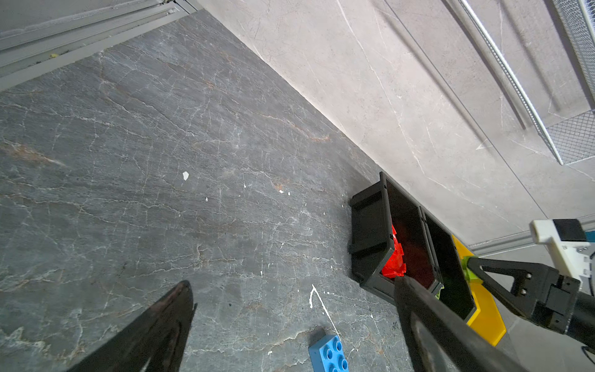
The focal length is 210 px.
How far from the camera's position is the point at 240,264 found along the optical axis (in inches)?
8.96

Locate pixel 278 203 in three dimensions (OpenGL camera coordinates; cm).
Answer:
(-2.7, -3.7, -30.0)

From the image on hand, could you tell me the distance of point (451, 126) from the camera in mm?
520

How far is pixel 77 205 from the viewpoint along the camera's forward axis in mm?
169

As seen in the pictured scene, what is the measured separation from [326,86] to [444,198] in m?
0.52

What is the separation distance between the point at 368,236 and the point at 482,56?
1.355 feet

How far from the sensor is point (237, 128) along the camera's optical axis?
0.32m

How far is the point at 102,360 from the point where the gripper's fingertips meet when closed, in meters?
0.07

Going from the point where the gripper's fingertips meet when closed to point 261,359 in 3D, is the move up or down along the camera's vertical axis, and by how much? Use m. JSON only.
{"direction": "down", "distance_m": 0.113}

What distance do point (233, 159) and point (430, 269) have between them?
343mm

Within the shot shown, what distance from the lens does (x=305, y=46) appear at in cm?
45.7

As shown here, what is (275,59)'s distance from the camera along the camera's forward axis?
48.2 centimetres

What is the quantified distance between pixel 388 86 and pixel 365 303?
423mm

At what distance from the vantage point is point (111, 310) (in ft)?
0.51

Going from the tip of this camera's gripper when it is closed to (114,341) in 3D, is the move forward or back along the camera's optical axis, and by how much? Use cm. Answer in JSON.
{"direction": "back", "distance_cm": 2.8}

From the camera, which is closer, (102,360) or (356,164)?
(102,360)

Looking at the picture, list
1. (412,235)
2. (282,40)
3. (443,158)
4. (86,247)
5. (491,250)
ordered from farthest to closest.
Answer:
1. (491,250)
2. (443,158)
3. (282,40)
4. (412,235)
5. (86,247)

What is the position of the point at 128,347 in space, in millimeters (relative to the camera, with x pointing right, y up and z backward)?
(-55, -52, -68)

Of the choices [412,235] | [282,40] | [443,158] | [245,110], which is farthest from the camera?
[443,158]

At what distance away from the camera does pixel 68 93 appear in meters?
0.20

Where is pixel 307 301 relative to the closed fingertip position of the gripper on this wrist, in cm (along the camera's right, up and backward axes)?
(1.3, -9.3, -16.1)

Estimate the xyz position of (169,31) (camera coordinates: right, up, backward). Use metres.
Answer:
(-0.200, 0.209, -0.324)

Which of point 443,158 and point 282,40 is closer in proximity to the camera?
point 282,40

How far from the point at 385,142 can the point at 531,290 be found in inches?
15.16

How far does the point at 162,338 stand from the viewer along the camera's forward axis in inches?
3.30

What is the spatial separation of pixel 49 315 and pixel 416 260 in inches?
16.99

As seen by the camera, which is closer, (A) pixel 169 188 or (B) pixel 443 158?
(A) pixel 169 188
